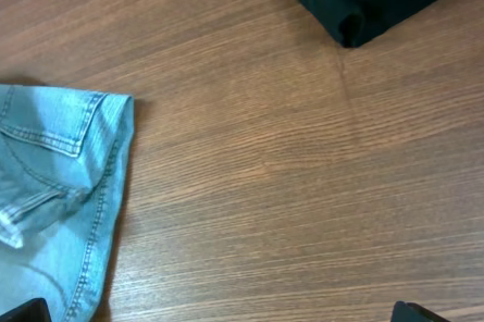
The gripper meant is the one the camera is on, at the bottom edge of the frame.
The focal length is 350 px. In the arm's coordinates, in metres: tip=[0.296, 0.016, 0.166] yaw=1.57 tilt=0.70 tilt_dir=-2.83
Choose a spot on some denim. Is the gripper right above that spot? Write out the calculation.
Denim: pixel (5, 155)
Spot straight below the gripper: (288, 287)
Gap right in the image ≈ -0.252 m
Gap up in the image ≈ 0.114 m
Image right, in the arm's axes = (cos(yaw), sin(yaw)) = (cos(1.57), sin(1.57)) = (0.001, 1.000)
Image up, in the arm's axes = (-sin(yaw), cos(yaw)) = (-1.000, 0.001)
Move = gap right × image right + gap up × image up = -0.252 × (0.001, 1.000) + 0.114 × (-1.000, 0.001) = (-0.114, -0.252) m
New position = tip + move = (0.296, 0.016) + (-0.114, -0.252) = (0.182, -0.236) m
Length of the move = √((-0.114)² + (-0.252)²) = 0.277 m
Lined up (within 0.02 m)? 0.277 ≥ 0.02, so no
